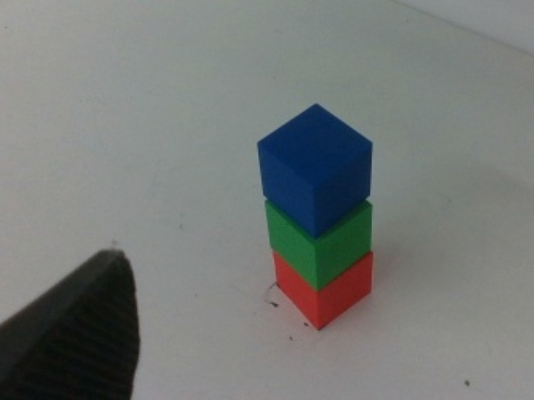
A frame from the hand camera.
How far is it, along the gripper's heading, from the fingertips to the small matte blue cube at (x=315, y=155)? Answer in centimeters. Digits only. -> 28.1
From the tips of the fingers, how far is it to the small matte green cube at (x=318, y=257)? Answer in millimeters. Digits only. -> 325
